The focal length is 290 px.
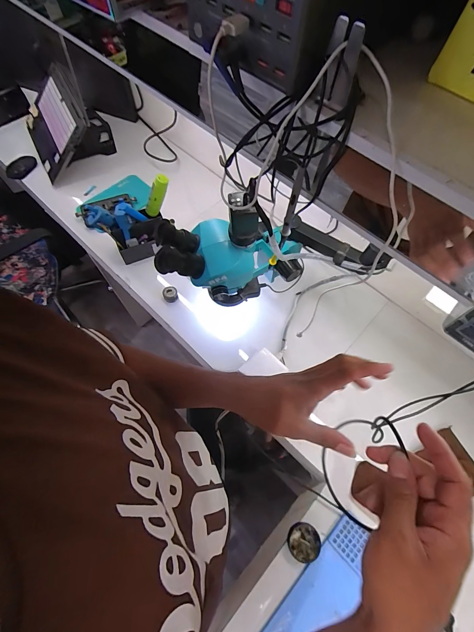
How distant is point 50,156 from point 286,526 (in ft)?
3.782

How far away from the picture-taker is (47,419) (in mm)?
215

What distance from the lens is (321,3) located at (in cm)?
23.1

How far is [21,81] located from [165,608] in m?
1.378

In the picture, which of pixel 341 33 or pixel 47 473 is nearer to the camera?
pixel 47 473

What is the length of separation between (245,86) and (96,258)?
2.267 feet

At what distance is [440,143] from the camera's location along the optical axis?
32.1cm

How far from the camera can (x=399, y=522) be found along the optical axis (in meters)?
0.226

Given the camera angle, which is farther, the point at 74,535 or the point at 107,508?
the point at 107,508

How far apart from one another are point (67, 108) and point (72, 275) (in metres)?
0.900

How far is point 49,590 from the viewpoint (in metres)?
0.157

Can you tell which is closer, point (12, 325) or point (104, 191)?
point (12, 325)

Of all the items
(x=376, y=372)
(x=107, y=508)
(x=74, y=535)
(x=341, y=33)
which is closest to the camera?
(x=74, y=535)

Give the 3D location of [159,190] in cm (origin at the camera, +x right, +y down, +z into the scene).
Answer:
(-18.7, -30.0, 69.3)

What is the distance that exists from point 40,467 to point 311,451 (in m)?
0.567

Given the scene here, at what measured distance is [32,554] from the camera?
0.528 feet

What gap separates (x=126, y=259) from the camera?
2.569 feet

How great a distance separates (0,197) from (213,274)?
4.745 ft

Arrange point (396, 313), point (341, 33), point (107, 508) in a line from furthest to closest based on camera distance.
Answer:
point (396, 313), point (341, 33), point (107, 508)

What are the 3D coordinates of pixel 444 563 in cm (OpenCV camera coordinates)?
(14.6, 17.4, 20.4)

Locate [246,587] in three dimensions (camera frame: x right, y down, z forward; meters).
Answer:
(0.018, 0.513, 0.547)

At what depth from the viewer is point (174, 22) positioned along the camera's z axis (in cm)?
33.1

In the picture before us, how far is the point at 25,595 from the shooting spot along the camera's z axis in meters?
0.151
